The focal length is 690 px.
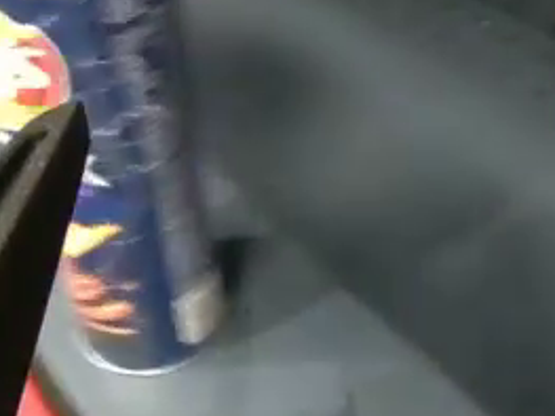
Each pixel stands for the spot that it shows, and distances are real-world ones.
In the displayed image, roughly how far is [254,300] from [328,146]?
0.114 m

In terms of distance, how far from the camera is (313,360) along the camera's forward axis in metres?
0.317

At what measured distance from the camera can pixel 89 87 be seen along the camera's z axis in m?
0.194

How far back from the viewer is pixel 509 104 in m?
0.424

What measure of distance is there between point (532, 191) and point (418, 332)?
0.119 meters

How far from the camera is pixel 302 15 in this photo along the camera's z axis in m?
0.485

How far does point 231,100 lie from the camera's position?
0.428 meters

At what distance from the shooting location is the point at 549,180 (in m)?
0.392

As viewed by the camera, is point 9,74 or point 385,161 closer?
point 9,74

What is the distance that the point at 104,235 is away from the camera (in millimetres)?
241

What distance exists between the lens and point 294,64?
45.1cm

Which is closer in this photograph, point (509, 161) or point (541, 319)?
point (541, 319)

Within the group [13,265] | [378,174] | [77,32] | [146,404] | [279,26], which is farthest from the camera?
[279,26]

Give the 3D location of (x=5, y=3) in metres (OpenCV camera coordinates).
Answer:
(-0.068, -0.051, 0.171)

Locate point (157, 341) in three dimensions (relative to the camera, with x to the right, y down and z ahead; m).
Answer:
(-0.049, 0.055, 0.295)

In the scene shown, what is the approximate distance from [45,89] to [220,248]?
0.176 metres

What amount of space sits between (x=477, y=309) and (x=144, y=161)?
0.191 meters

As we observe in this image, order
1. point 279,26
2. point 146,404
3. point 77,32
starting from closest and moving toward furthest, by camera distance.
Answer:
1. point 77,32
2. point 146,404
3. point 279,26

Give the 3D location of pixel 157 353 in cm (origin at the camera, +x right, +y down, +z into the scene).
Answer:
(-5.1, 6.1, 30.2)

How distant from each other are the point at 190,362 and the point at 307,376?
0.170 feet

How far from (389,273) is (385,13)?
0.200m

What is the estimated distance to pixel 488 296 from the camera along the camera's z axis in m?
0.340

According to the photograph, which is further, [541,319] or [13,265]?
[541,319]
